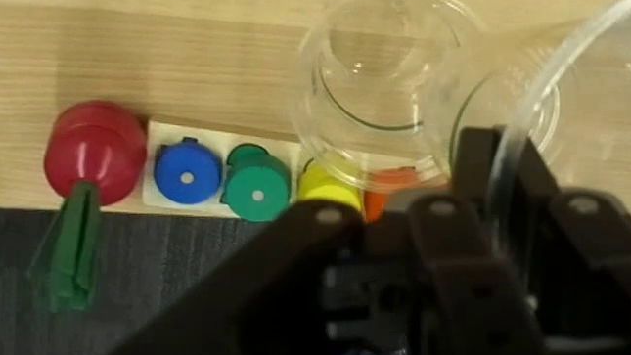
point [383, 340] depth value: 124 millimetres
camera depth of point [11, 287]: 1504 millimetres
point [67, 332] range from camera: 1564 millimetres
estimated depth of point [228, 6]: 400 millimetres
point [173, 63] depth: 413 millimetres
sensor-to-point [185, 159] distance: 414 millimetres
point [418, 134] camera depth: 436 millimetres
